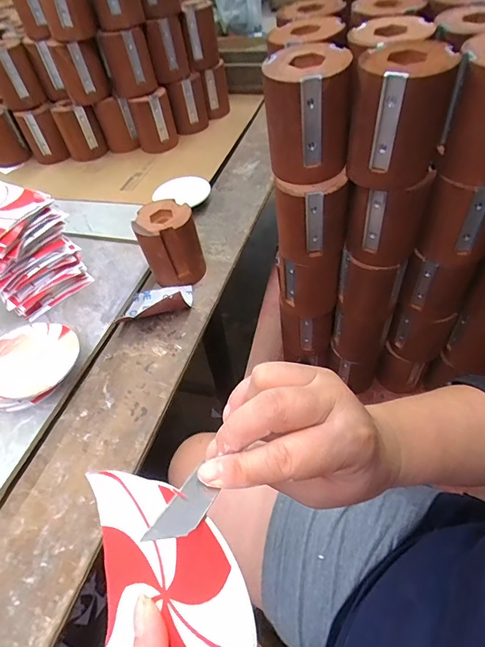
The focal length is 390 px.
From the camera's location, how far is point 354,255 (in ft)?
1.508

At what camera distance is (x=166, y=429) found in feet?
3.647

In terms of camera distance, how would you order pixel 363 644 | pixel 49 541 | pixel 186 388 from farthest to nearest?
pixel 186 388 → pixel 49 541 → pixel 363 644

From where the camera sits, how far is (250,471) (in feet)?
0.569

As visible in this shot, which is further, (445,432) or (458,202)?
(458,202)

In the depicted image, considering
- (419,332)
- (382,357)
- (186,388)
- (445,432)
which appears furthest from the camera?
(186,388)

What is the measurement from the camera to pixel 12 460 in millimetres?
402

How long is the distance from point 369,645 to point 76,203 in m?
0.726

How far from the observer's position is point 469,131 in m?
0.369

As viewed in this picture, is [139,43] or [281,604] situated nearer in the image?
[281,604]

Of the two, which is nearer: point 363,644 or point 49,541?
point 363,644

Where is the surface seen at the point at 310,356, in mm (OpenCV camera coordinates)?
(110, 53, 629)

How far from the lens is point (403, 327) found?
0.554 metres

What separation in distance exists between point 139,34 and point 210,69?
0.162 m

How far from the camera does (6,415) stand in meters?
0.438

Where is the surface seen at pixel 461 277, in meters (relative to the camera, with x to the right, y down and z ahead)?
(0.253, -0.053, 0.448)

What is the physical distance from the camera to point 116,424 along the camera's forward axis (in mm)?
434

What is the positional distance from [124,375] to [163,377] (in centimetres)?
5.2

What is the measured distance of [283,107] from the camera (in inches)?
13.93

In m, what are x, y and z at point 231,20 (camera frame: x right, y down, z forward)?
(-0.032, -0.897, 1.150)

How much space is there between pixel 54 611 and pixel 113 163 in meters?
0.758

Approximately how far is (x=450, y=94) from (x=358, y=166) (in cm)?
8.8

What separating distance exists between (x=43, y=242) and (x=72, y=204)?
0.217 metres
